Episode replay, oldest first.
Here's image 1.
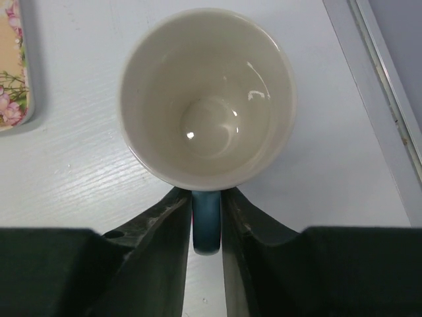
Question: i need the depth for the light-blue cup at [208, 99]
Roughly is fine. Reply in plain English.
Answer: Around 153mm.

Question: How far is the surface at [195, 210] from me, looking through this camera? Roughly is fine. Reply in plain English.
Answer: The depth is 124mm.

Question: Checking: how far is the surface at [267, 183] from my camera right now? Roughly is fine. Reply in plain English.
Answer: The depth is 216mm.

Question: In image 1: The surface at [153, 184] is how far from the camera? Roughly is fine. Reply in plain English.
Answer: I'd estimate 216mm.

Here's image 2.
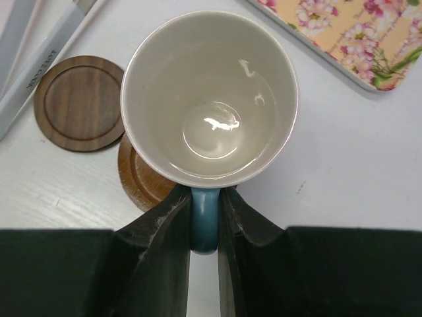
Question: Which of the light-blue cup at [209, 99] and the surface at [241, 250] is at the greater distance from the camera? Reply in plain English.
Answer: The farther one is the light-blue cup at [209, 99].

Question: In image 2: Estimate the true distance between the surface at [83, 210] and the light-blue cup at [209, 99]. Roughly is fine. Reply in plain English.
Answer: It's about 154mm.

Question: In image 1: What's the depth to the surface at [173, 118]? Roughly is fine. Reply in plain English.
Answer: The surface at [173, 118] sits about 147mm away.

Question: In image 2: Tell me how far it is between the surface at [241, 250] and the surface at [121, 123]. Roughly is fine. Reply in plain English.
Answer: Roughly 191mm.

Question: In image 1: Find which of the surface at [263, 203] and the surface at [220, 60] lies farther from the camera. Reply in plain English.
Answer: The surface at [263, 203], by depth.

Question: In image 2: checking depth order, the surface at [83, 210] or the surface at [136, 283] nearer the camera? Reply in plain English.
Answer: It's the surface at [136, 283].

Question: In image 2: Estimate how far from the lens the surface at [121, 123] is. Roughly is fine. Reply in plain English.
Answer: 230mm.

